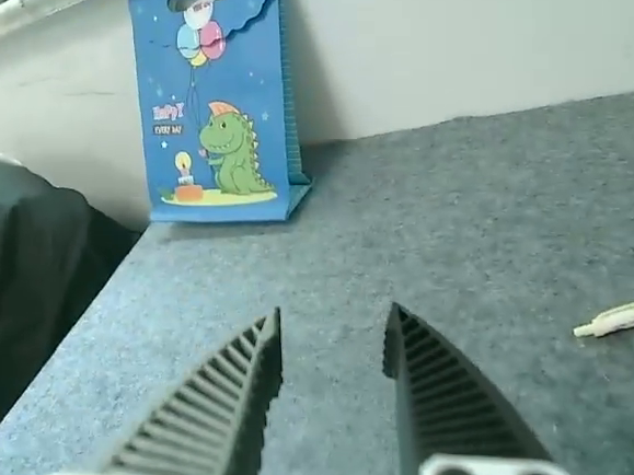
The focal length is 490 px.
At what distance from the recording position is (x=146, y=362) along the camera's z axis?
1.435 feet

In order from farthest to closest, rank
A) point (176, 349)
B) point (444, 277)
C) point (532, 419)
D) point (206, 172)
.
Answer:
1. point (206, 172)
2. point (176, 349)
3. point (444, 277)
4. point (532, 419)

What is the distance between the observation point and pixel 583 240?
0.367m

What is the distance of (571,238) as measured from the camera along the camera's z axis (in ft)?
1.224

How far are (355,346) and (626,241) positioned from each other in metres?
0.208

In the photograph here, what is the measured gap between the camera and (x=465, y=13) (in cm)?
47.7

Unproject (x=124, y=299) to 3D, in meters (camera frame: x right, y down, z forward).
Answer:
(-0.202, 0.065, 0.521)

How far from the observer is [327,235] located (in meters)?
0.479

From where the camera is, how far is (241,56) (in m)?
0.509

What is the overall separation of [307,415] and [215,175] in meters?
0.294

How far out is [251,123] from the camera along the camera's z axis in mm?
515

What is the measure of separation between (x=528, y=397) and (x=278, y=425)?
0.531 ft

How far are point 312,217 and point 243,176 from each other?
8.6 centimetres

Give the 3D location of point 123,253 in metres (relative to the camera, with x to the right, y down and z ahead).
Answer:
(-0.274, 0.023, 0.703)

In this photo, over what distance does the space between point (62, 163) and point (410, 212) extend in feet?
1.859

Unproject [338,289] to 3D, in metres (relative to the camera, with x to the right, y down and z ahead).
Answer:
(0.019, 0.044, 0.418)

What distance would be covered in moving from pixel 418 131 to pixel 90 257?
17.48 inches

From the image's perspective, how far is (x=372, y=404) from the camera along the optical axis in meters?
0.326

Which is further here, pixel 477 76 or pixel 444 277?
pixel 477 76

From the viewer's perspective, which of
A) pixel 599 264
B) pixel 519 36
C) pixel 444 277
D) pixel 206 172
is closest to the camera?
pixel 599 264

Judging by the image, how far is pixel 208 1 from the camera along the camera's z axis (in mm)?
516

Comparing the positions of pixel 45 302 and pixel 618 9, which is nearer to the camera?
pixel 618 9

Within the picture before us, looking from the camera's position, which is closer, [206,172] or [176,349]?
[176,349]
